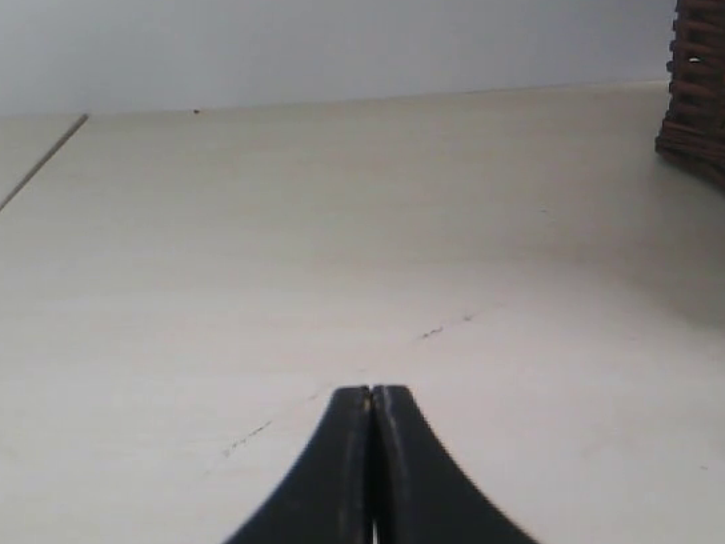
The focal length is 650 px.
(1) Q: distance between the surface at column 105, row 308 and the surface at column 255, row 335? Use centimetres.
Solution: 10.3 centimetres.
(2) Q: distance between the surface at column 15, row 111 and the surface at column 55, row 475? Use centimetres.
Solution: 48.2 centimetres.
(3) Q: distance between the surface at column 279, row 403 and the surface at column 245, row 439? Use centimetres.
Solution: 2.6 centimetres.
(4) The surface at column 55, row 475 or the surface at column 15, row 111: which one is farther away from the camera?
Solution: The surface at column 15, row 111.
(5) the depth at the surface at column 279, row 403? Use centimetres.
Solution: 33.9 centimetres.
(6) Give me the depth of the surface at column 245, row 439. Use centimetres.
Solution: 32.2 centimetres.
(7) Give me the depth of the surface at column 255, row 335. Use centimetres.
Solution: 38.3 centimetres.
